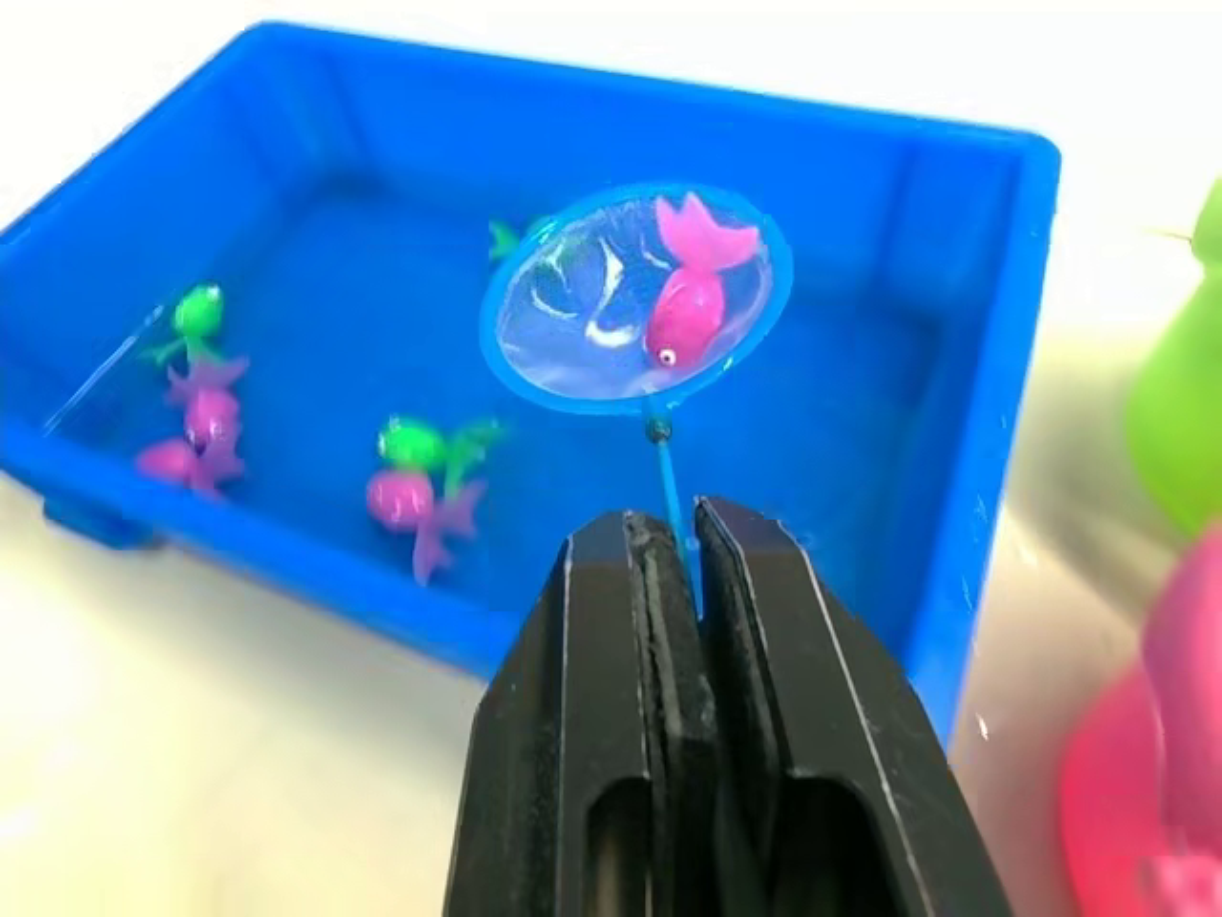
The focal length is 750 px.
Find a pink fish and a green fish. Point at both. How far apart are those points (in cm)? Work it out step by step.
Pink fish: pixel (690, 314), depth ≈ 17.7 cm
Green fish: pixel (409, 444), depth ≈ 23.7 cm
Gap across the image ≈ 8.8 cm
Depth gap = 23.7 - 17.7 = 6.0 cm
Total distance = √(gap across the image² + depth gap²) = √(8.8² + 6.0²) = 10.7 cm
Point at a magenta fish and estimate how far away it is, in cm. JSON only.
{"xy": [205, 400], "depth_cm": 26.6}
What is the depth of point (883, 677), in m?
0.06
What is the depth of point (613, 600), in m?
0.07
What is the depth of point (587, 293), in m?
0.20
